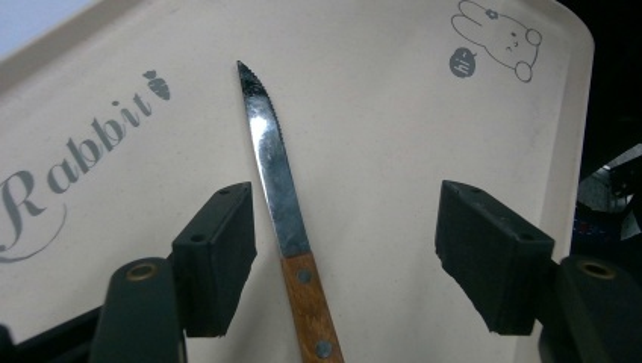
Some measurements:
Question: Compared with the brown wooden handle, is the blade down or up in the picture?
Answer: up

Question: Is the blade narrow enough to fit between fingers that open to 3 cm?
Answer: yep

